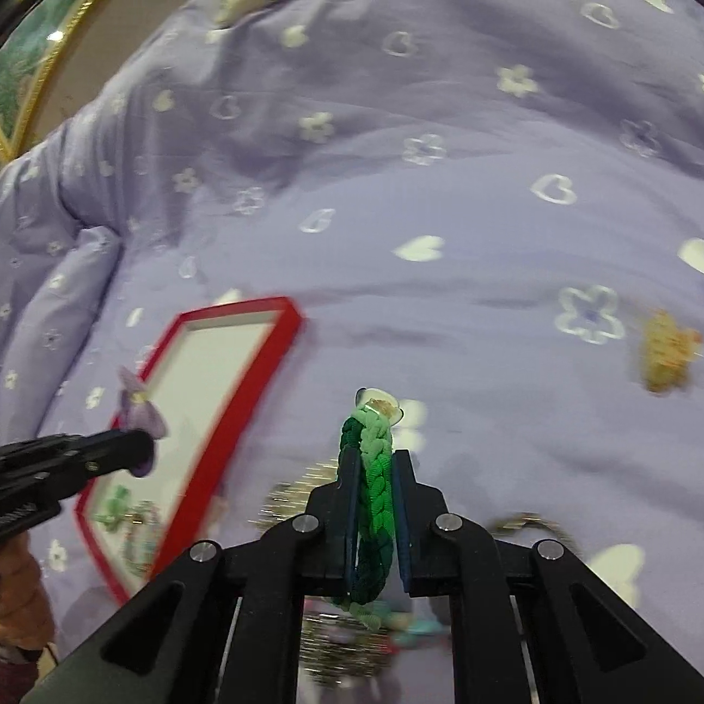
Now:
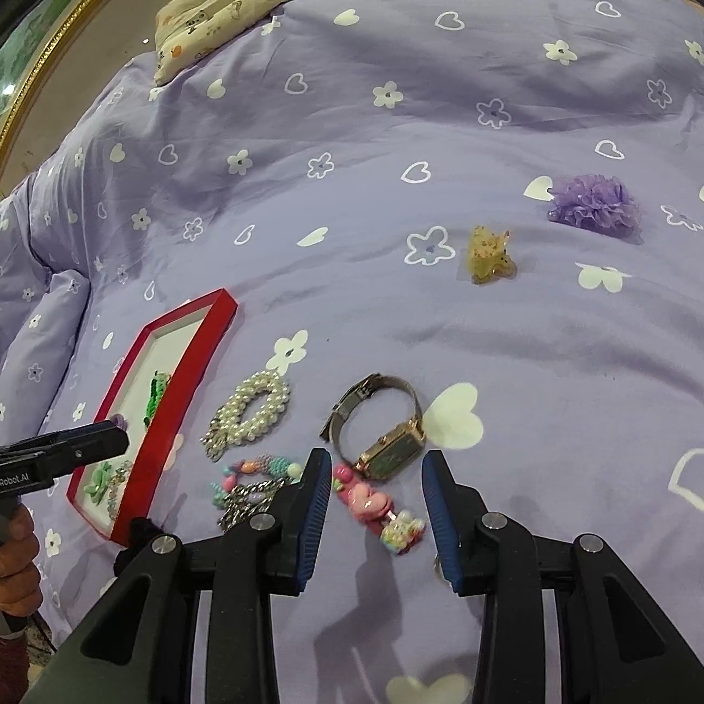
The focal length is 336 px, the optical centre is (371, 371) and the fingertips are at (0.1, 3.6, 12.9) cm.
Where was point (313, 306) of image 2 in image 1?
[427, 363]
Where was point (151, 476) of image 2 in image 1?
[180, 538]
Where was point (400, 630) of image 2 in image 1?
out of view
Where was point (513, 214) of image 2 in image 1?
[678, 291]
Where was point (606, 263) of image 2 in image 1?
out of view
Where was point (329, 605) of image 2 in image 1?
out of view
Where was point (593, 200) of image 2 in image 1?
out of view
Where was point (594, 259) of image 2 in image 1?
out of view
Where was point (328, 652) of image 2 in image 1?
out of view
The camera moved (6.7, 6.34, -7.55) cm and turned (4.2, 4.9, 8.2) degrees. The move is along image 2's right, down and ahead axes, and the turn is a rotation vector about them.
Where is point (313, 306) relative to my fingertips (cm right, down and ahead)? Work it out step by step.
In image 1: (427, 363)
Lens distortion: small
Without the rotation = (427, 363) rotated by (-4.2, -4.9, -8.2) degrees = (398, 382)
Shift in x = 398 - 313 = 85 px
Pixels from centre = 398 - 371 = 27 px
Depth = (focal length · move right - pixels from centre · move ahead) / shift = (336 · 6.7 - 27 · (-7.55)) / 85 = (2251.2 - (-203.85)) / 85 = 2455.05 / 85 = 28.9 cm
Right of the camera ≈ -5.1 cm
Down from the camera ≈ -5.8 cm
Offset = (right, down, depth) - fingertips = (-5.1, -5.8, 28.9) - (0.1, 3.6, 12.9) = (-5.2, -9.4, 16.0) cm
Would closing now pinch that exact spot? no
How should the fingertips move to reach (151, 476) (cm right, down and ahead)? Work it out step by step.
In image 1: (180, 538)
Lens distortion: too large to triangulate
Depth by eye ≈ 23.6 cm
Right of the camera ≈ -19.2 cm
Down from the camera ≈ 9.1 cm
Offset = (right, down, depth) - fingertips = (-19.2, 9.1, 23.6) - (0.1, 3.6, 12.9) = (-19.3, 5.5, 10.7) cm
Would closing now pinch that exact spot? no
